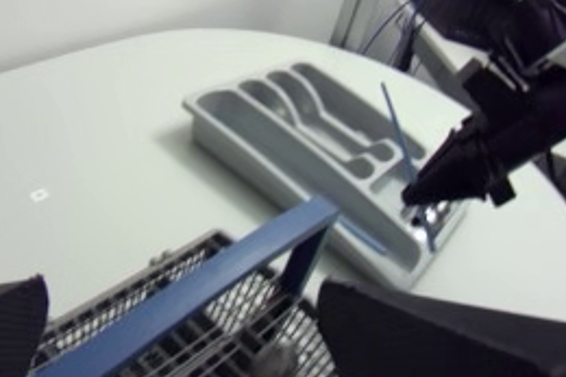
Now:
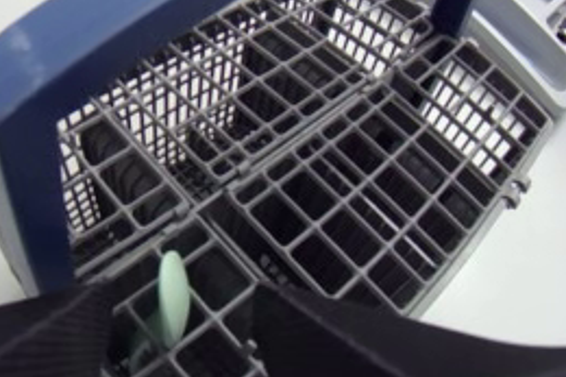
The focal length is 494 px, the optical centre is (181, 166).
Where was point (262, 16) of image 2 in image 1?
[157, 273]
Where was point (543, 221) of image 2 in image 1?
out of view
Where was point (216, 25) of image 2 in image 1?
[127, 283]
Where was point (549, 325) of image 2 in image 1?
out of view
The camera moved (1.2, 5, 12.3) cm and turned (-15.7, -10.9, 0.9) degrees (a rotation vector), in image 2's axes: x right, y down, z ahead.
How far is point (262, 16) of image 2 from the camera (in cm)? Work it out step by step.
Same point in image 1: (157, 273)
Lens distortion: too large to triangulate
Depth by eye ≈ 21.7 cm
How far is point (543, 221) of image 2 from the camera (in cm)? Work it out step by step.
Same point in image 1: out of view, so can't triangulate
Depth by eye ≈ 29.0 cm
